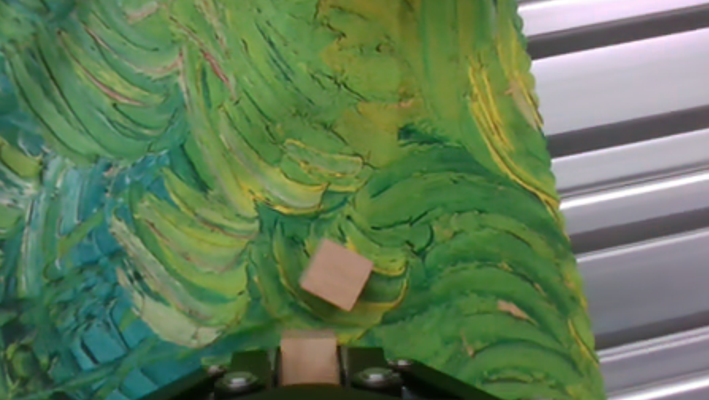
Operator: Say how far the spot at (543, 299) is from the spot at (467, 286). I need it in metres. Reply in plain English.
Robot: The actual distance between the spot at (543, 299) and the spot at (467, 286) is close to 0.031 metres.
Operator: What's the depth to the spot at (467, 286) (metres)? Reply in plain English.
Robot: Measured from the camera, the spot at (467, 286) is 0.284 metres away.
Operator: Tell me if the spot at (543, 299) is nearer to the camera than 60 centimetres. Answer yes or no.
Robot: Yes.
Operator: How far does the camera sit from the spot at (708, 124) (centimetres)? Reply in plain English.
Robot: The camera sees the spot at (708, 124) at a depth of 29.6 centimetres.
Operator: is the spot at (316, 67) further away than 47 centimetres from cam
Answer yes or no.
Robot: No.
